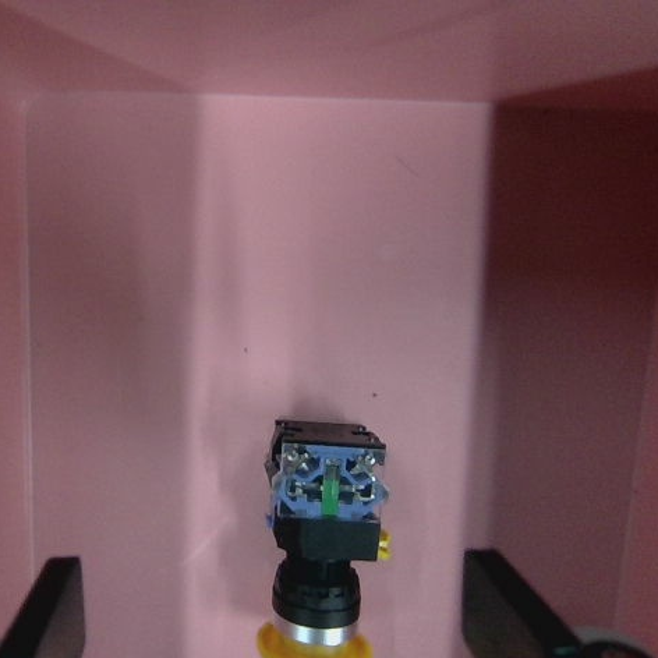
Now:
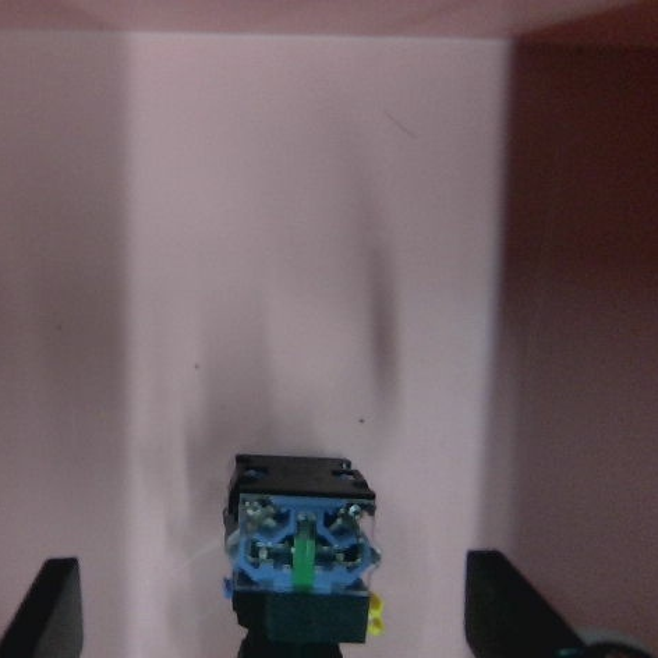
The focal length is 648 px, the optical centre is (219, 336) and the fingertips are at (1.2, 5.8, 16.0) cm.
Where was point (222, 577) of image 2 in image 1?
[264, 515]
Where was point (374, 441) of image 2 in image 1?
[384, 411]
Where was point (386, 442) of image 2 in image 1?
[394, 413]
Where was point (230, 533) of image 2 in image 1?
[273, 475]
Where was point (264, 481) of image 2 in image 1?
[300, 436]
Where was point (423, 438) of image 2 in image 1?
[423, 409]
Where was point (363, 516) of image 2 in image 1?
[375, 465]
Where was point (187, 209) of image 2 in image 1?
[243, 229]
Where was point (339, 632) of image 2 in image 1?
[356, 552]
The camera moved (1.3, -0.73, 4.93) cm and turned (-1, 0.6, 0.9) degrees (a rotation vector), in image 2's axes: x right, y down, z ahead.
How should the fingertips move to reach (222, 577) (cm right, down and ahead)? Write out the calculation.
Match in image 1: (264, 515)
Lens distortion: small
With the camera's turn undone = (264, 515) rotated by (1, -0.6, -0.9) degrees = (260, 502)
Parallax in y = 502 - 577 = -75 px
Pixels from centre = 502 - 336 = 166 px
Depth = (focal length * move down - pixels from centre * move ahead) / parallax = (648 * (-0.73) - 166 * 4.93) / (-75) = (-473.04 - 818.38) / (-75) = -1291.42 / (-75) = 17.2 cm
Right of the camera = (x - centre x) * depth / focal length = (222 - 219) * 17.2 / 648 = 0.1 cm
Down from the camera = (y - centre y) * depth / focal length = (577 - 336) * 17.2 / 648 = 6.4 cm
From the fingertips = (right, down, depth) - fingertips = (0.1, 6.4, 17.2) - (1.2, 5.8, 16.0) = (-1.1, 0.6, 1.2) cm
Would closing now pinch that exact spot? maybe
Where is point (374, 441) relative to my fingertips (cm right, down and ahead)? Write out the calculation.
Match in image 1: (384, 411)
Lens distortion: small
With the camera's turn undone = (384, 411) rotated by (1, -0.6, -0.9) degrees = (378, 397)
Parallax in y = 397 - 441 = -44 px
Pixels from centre = 397 - 336 = 61 px
Depth = (focal length * move down - pixels from centre * move ahead) / parallax = (648 * (-0.73) - 61 * 4.93) / (-44) = (-473.04 - 300.73) / (-44) = -773.77 / (-44) = 17.6 cm
Right of the camera = (x - centre x) * depth / focal length = (374 - 219) * 17.6 / 648 = 4.2 cm
Down from the camera = (y - centre y) * depth / focal length = (441 - 336) * 17.6 / 648 = 2.9 cm
From the fingertips = (right, down, depth) - fingertips = (4.2, 2.9, 17.6) - (1.2, 5.8, 16.0) = (3.0, -2.9, 1.6) cm
Would closing now pinch that exact spot? no
